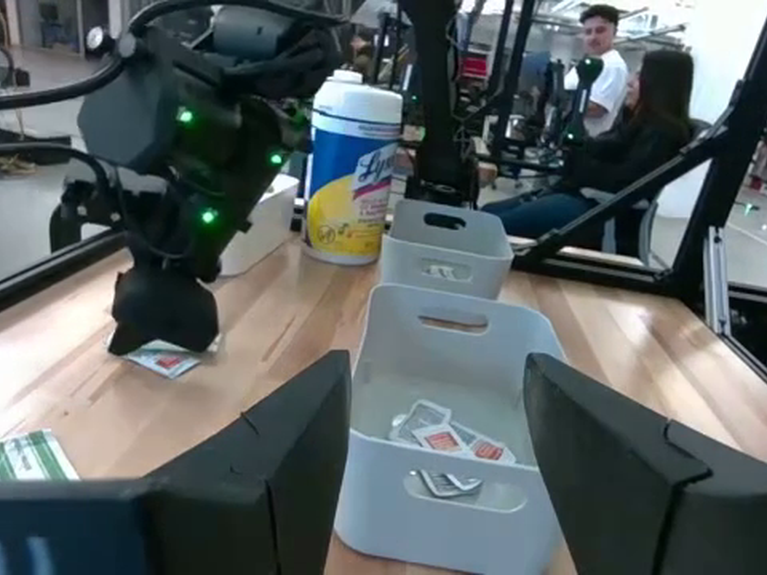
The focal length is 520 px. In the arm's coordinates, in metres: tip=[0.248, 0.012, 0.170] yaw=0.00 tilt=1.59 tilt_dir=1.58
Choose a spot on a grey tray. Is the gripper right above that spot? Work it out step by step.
Grey tray: at (445, 342)
Going straight down, the gripper lands: below the picture
Gap right in the picture: about 0.047 m
Gap up in the picture: about 0.303 m
Picture right, in the arm's axes = (cos(yaw), sin(yaw)) = (cos(0.00), sin(0.00)) = (1.000, 0.000)
Picture up, in the arm's axes = (-sin(yaw), cos(yaw)) = (0.000, 1.000)
Move = gap right * picture right + gap up * picture up = 0.047 * (1.000, 0.000) + 0.303 * (0.000, 1.000) = (0.047, 0.303) m
Goal = tip + move = (0.248, 0.012) + (0.047, 0.303) = (0.295, 0.315) m
Distance to move = sqrt(0.047^2 + 0.303^2) = 0.307 m
Lined up (within 0.02 m)? 0.307 >= 0.02, so no
